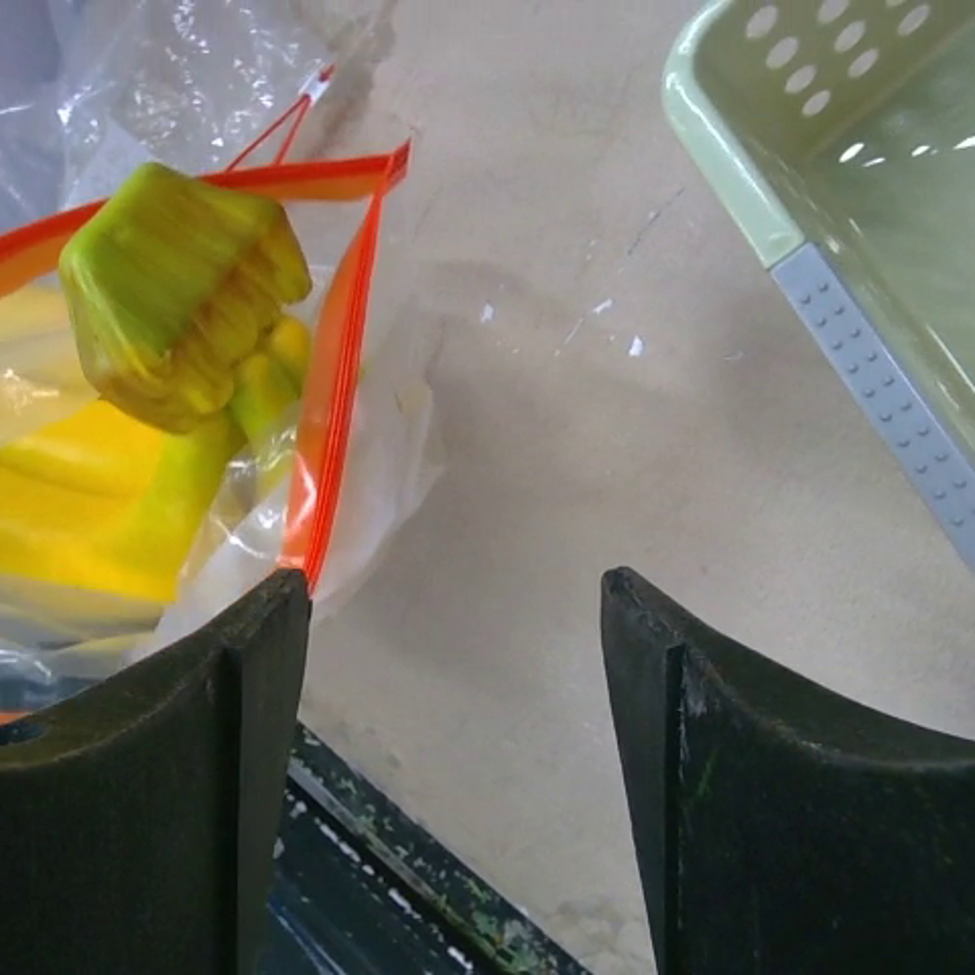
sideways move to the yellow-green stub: 0.06 meters to the left.
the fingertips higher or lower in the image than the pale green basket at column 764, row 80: Lower.
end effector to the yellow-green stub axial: 0.06 meters.
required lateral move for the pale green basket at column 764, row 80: Right.
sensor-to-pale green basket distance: 0.21 meters.
